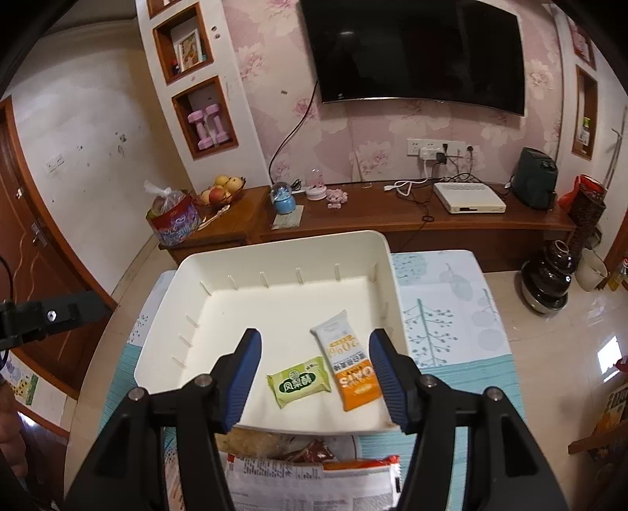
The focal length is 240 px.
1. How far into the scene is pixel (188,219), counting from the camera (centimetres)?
92.0
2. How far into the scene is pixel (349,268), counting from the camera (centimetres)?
36.1
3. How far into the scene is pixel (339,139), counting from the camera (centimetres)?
107.2
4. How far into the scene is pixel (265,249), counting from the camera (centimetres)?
34.5
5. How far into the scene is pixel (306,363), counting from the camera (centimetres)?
28.0
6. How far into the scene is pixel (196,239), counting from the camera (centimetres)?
92.6
